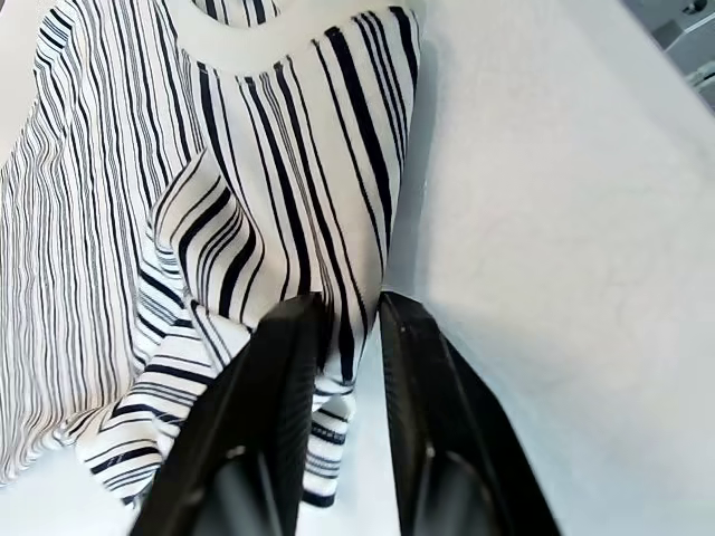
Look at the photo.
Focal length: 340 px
Input: what is distance of pixel column 374, row 280 to the camera
Use metres.
Output: about 0.092m
Input: Say how far pixel column 341, row 285 is from the T-shirt at column 334, row 279. Use metres.
Output: about 0.003m
Input: depth check: pixel column 77, row 42 vs pixel column 341, row 285, which is farther
Output: pixel column 77, row 42
Input: Which is the closer of the two, pixel column 674, row 151 or pixel column 312, row 155?
Output: pixel column 674, row 151
Input: Report the depth value at the T-shirt at column 334, row 279. Use metres.
Output: about 0.096m
Input: Compute the depth of pixel column 470, row 232 in camera coordinates. Use metres.
Output: about 0.097m
